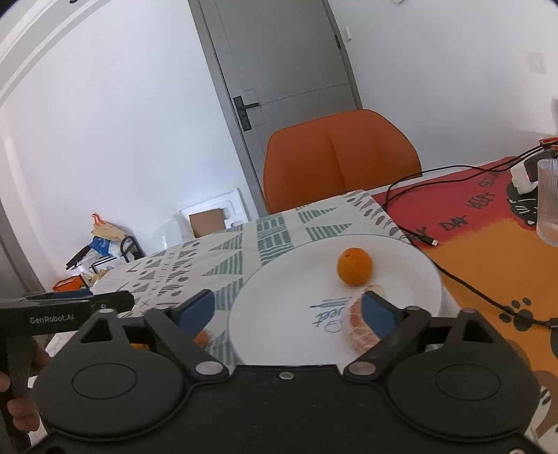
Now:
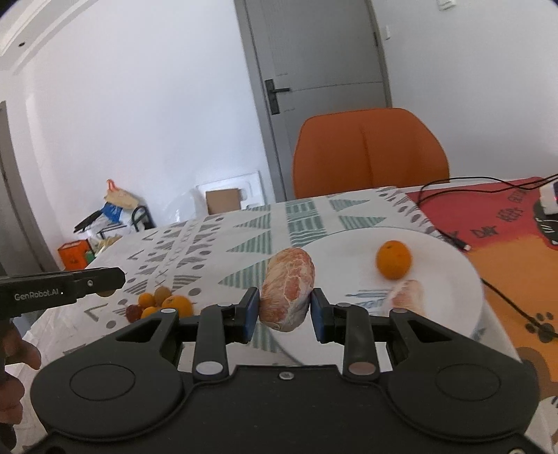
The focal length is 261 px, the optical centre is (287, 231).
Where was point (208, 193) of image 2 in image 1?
[191, 216]
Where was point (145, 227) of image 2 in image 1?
[135, 257]
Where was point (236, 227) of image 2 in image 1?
[211, 251]
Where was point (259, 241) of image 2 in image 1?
[231, 262]
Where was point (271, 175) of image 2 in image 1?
[250, 191]
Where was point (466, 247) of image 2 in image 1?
[434, 242]
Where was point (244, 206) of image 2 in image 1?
[228, 224]
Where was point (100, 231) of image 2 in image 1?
[92, 265]
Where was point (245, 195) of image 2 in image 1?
[228, 214]
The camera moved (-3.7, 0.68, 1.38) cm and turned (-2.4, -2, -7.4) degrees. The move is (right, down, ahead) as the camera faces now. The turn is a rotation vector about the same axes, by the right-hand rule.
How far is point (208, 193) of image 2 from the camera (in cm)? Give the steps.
In image 1: (191, 216)
Lens distortion: small
Corrected for the turn = (191, 216) rotated by (2.4, 2, 7.4) degrees = (204, 194)
Parallax in x = 204 - 208 = -4 px, too small to triangulate
Depth ≈ 174.8 cm
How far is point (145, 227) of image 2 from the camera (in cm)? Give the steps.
In image 1: (135, 257)
Lens distortion: too large to triangulate
Depth ≈ 178.8 cm
